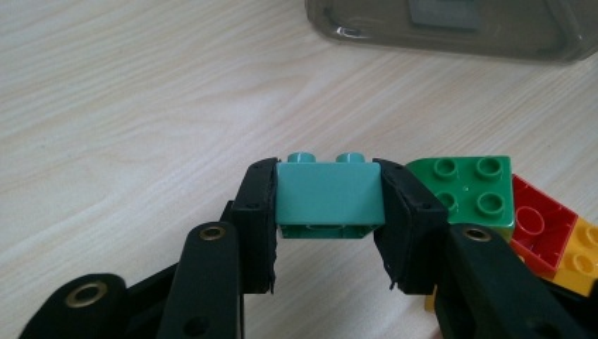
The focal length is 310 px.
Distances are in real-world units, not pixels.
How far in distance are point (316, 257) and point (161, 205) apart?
79mm

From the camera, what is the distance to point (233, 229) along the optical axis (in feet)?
0.24

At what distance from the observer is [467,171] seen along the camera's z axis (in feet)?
0.43

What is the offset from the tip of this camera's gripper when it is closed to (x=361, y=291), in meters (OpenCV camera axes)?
(0.019, 0.048, 0.026)

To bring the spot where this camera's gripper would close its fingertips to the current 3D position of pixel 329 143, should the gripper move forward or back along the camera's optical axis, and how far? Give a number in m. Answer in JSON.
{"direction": "forward", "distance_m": 0.057}

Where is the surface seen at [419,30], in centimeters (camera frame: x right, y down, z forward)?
(8.3, -9.5, 20.9)

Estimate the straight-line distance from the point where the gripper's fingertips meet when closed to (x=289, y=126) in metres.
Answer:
0.07

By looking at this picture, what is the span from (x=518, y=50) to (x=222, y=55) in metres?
0.20

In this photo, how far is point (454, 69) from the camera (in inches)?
7.91

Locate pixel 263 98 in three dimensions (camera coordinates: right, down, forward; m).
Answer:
(-0.021, -0.042, 0.181)

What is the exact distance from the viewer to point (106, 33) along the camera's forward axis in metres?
0.19

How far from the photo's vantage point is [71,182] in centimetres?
15.1

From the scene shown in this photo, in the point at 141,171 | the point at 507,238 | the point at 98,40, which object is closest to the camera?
the point at 507,238

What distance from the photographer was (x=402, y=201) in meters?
0.08

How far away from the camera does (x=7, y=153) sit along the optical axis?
0.16m

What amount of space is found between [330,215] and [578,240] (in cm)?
12.4

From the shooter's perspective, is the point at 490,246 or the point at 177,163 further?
the point at 177,163

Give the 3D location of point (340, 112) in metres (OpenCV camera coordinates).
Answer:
(0.024, -0.034, 0.180)

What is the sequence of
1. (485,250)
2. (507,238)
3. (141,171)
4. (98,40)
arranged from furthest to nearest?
1. (98,40)
2. (141,171)
3. (507,238)
4. (485,250)

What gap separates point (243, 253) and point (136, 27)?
0.19 meters

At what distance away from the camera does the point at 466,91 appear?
19.4 centimetres

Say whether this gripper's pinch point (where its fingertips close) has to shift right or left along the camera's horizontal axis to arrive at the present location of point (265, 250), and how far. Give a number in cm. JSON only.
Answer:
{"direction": "left", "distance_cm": 1.8}

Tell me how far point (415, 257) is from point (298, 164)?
1.73 inches

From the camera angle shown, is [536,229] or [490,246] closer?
[490,246]

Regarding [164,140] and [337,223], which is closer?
[337,223]

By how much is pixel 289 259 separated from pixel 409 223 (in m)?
0.08

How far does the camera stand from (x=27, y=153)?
0.16 m
